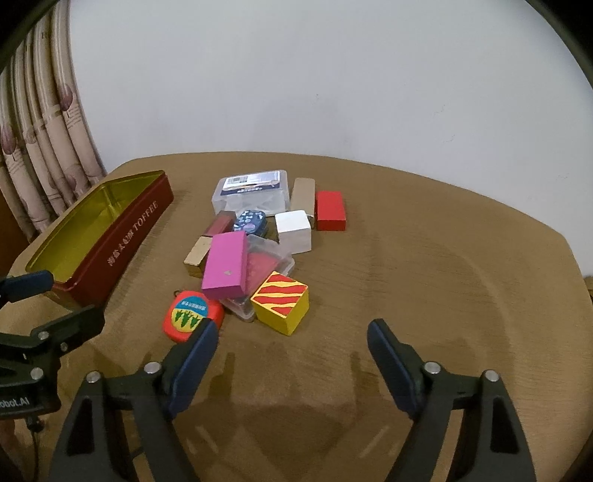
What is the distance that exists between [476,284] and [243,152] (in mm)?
444

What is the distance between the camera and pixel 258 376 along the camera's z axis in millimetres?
137

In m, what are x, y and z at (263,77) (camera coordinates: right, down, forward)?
(-0.056, -0.284, 0.321)

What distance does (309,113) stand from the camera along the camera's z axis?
1.126 ft

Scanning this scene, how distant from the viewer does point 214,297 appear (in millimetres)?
154

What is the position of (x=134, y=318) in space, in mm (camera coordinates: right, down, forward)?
(-155, 73, 170)

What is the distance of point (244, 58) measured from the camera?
303 mm

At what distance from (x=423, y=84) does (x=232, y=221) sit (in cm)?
32.9

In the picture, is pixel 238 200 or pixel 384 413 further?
pixel 238 200

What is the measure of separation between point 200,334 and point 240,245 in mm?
97

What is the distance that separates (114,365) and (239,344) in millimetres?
126

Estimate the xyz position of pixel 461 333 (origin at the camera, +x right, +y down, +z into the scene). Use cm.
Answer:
(13.8, 7.5, 14.3)

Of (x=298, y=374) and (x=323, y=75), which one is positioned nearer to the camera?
(x=298, y=374)

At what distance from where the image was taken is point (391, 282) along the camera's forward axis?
0.188 m

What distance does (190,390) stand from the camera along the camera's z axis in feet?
0.218

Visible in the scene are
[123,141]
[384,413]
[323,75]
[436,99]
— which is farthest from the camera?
[123,141]

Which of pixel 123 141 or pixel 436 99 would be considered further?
pixel 123 141

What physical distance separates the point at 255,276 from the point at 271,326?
4.0 cm

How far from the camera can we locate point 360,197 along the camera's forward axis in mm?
283

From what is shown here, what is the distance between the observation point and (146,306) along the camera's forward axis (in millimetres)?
180

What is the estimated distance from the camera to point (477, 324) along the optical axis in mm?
145

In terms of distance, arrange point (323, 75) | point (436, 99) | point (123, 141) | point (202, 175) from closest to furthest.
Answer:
point (436, 99) < point (323, 75) < point (202, 175) < point (123, 141)

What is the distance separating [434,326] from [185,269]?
0.776ft
